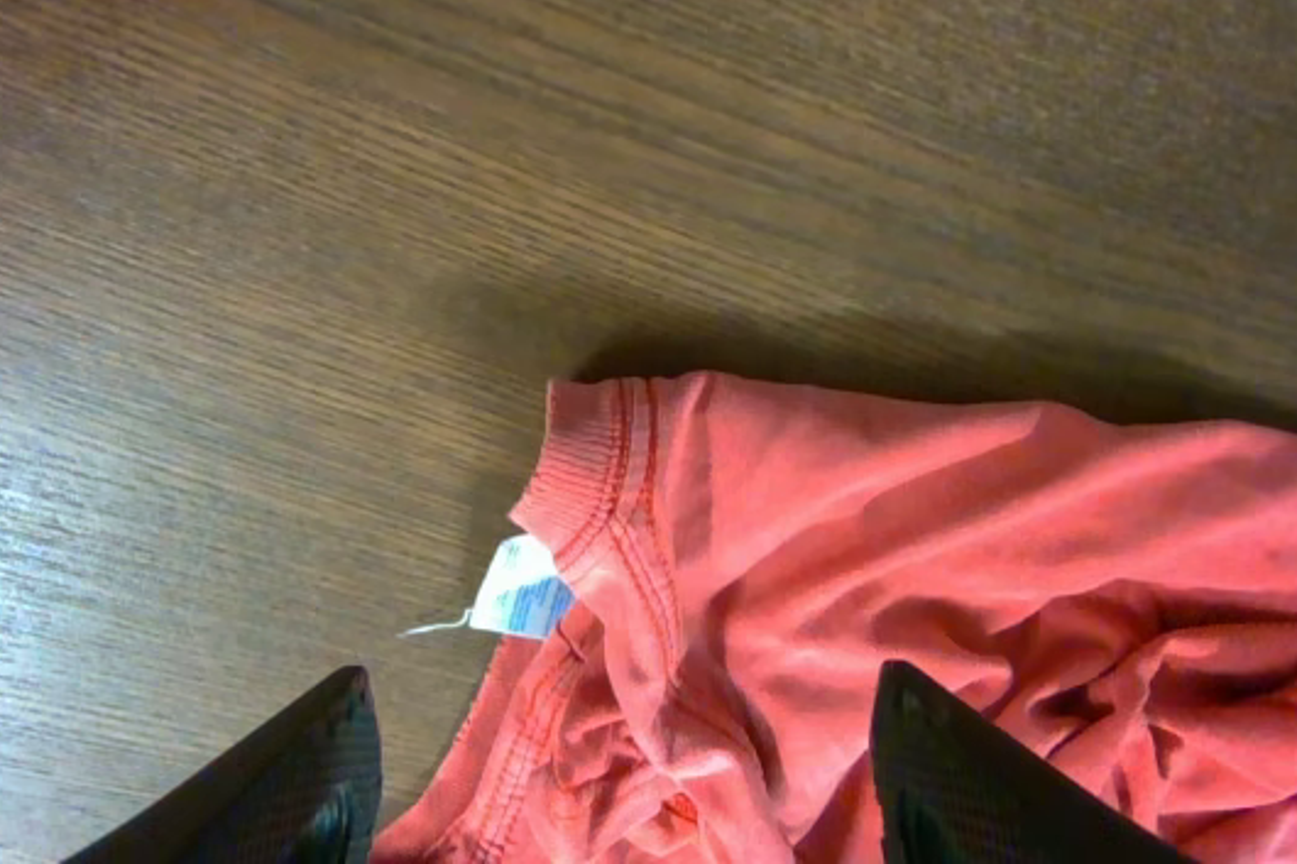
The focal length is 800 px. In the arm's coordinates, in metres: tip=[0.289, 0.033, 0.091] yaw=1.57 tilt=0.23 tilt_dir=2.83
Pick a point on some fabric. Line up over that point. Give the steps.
Fabric: pixel (1136, 581)
Going straight down, the gripper lands at: (601, 501)
Offset right in the image ~ 0.134 m
Offset up in the image ~ -0.028 m
Image right, in the arm's axes = (cos(yaw), sin(yaw)) = (cos(1.57), sin(1.57)) = (0.001, 1.000)
Image up, in the arm's axes = (-sin(yaw), cos(yaw)) = (-1.000, 0.001)
Move = offset right * image right + offset up * image up = 0.134 * (0.001, 1.000) + (-0.028) * (-1.000, 0.001) = (0.028, 0.134) m
Target = tip + move = (0.289, 0.033) + (0.028, 0.134) = (0.317, 0.167) m
Distance to move = sqrt(0.028**2 + 0.134**2) = 0.137 m
Lined up to begin with (within 0.02 m)? 0.137 >= 0.02, so no
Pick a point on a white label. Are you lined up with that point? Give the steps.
White label: pixel (522, 595)
Going straight down, the gripper lands at: (601, 501)
Offset right in the image ~ -0.019 m
Offset up in the image ~ -0.033 m
Image right, in the arm's axes = (cos(yaw), sin(yaw)) = (cos(1.57), sin(1.57)) = (0.001, 1.000)
Image up, in the arm's axes = (-sin(yaw), cos(yaw)) = (-1.000, 0.001)
Move = offset right * image right + offset up * image up = -0.019 * (0.001, 1.000) + (-0.033) * (-1.000, 0.001) = (0.033, -0.019) m
Target = tip + move = (0.289, 0.033) + (0.033, -0.019) = (0.322, 0.014) m
Distance to move = sqrt(0.033**2 + (-0.019)**2) = 0.038 m
Lined up (within 0.02 m)? 0.038 >= 0.02, so no
